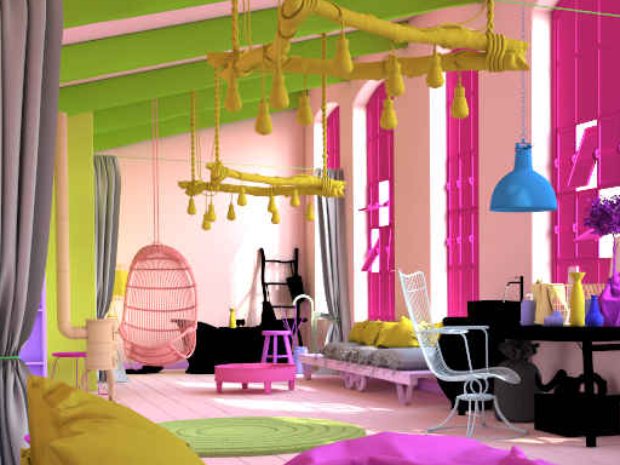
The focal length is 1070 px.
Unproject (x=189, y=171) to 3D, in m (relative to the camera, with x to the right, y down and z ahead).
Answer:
(-1.71, -0.86, 15.79)

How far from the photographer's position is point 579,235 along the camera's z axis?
8965 millimetres

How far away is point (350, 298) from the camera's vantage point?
14143 mm

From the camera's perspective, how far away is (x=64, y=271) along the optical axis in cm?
1062

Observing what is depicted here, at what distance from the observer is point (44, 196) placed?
548 cm

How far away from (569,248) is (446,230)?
262cm

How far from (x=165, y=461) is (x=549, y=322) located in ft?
19.2

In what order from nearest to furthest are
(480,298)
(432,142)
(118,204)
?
1. (480,298)
2. (432,142)
3. (118,204)

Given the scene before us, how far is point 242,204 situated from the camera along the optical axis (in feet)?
35.7

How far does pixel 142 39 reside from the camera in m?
9.40

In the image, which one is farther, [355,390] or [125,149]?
[125,149]

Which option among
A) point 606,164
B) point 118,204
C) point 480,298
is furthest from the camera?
point 118,204

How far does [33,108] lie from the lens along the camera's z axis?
213 inches

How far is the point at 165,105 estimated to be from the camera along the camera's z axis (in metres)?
13.5

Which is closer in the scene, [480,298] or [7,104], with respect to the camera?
[7,104]

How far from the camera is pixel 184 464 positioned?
2494mm

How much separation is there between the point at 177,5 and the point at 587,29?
3.50 m

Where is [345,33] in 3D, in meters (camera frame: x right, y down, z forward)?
(0.41, -2.18, 12.07)

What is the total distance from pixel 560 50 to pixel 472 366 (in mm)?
2861

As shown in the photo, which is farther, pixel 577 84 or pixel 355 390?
pixel 355 390

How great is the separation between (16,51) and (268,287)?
35.3ft

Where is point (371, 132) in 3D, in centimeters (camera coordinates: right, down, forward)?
(80, -129, 1410)

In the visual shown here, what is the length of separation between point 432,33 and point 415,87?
6264 mm
